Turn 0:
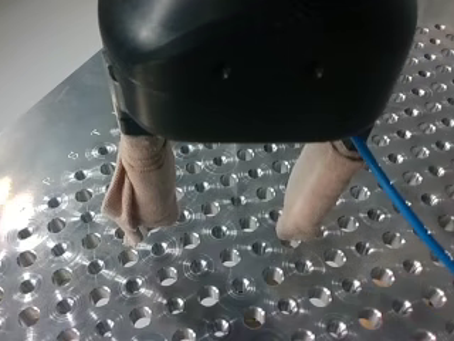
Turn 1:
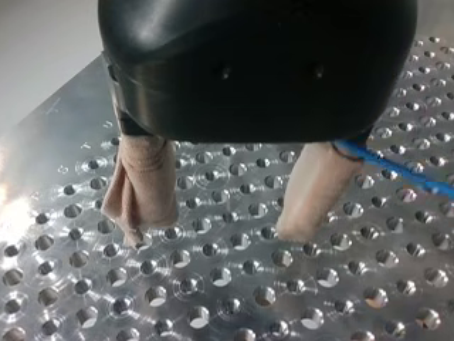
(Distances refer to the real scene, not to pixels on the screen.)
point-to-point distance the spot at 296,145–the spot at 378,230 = 6.3 cm
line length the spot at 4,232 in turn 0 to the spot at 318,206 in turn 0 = 14.5 cm
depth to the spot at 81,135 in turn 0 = 24.1 cm
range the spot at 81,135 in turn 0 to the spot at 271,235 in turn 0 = 12.2 cm
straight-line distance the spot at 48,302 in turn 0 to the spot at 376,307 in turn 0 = 13.3 cm
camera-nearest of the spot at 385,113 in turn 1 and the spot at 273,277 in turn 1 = the spot at 273,277 in turn 1
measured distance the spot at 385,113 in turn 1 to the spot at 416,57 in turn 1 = 6.6 cm
